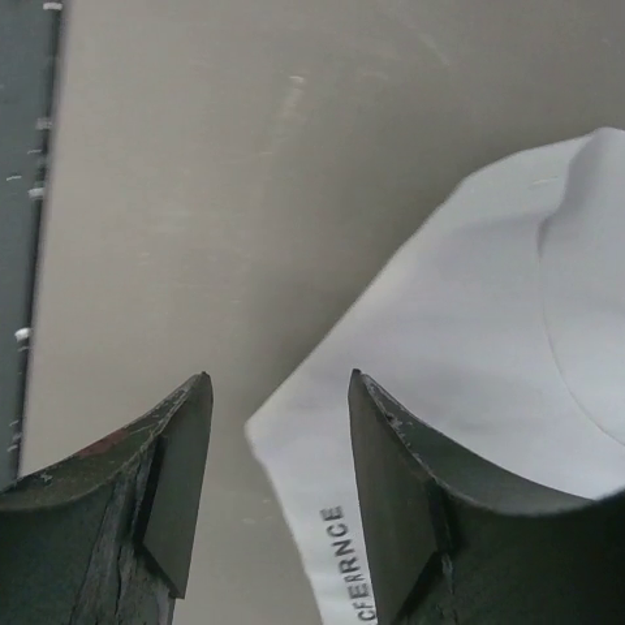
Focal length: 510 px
Teleop check — nudging the hand 1 cm forward, would it still be short of the underwear at (501, 339)?
A. Yes
B. No
Answer:
A
If I wanted my jaws lined up with the underwear at (501, 339), how far would I slide sideways?
A. 7.5 cm to the left
B. 7.5 cm to the right
Answer:
B
